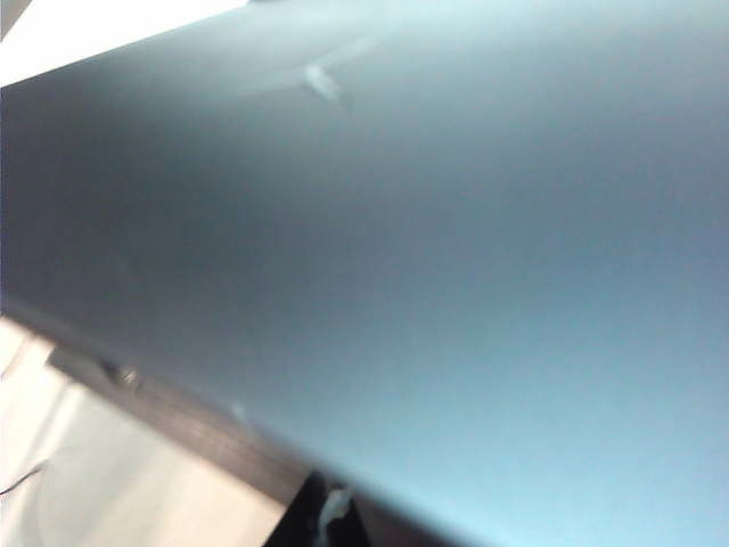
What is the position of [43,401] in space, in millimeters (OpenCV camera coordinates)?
(-752, 298, 1196)

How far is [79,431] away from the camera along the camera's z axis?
1.11 m

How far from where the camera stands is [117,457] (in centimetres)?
103.8

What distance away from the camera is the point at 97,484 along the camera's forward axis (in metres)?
1.03

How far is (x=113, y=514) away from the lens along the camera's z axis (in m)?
0.98

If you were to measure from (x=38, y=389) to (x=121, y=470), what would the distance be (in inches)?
14.68

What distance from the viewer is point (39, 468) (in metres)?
1.11

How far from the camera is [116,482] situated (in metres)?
1.01

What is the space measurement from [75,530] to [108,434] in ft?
0.60

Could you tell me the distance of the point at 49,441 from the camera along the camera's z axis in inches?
44.65

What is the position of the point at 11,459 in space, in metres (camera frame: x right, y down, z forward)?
(-0.803, 0.420, 1.157)

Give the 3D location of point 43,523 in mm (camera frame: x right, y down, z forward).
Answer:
(-660, 508, 1042)

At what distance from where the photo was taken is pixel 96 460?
1058mm

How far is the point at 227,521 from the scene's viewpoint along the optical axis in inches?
34.27
